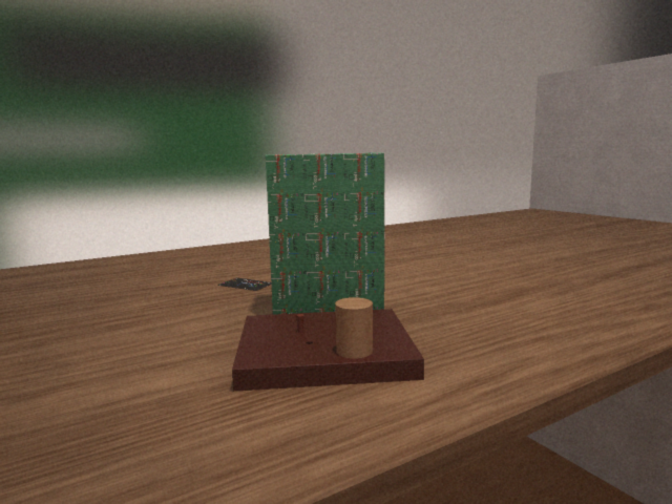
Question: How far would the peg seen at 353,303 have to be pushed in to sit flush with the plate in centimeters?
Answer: 5.2

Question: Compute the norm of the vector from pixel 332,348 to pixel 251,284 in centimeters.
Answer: 37.0

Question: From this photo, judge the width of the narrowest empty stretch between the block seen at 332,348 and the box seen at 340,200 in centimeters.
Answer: 1.6

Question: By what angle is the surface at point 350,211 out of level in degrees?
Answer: 90

